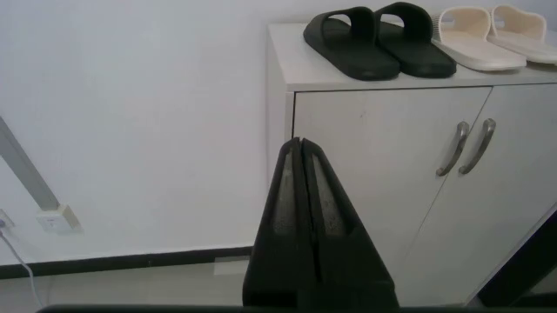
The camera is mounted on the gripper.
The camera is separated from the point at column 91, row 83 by 584 mm.
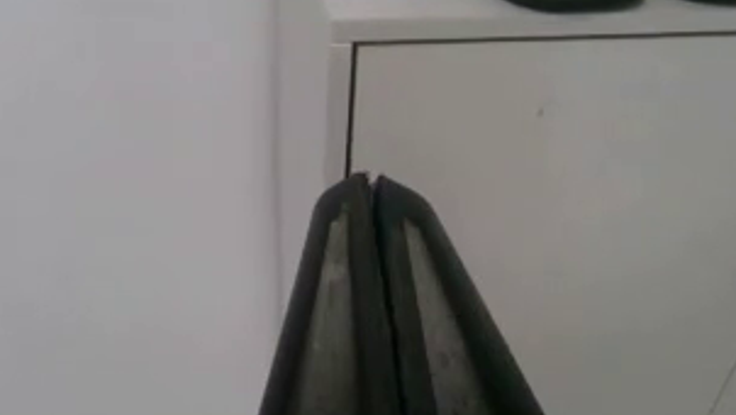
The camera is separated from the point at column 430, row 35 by 325 mm.
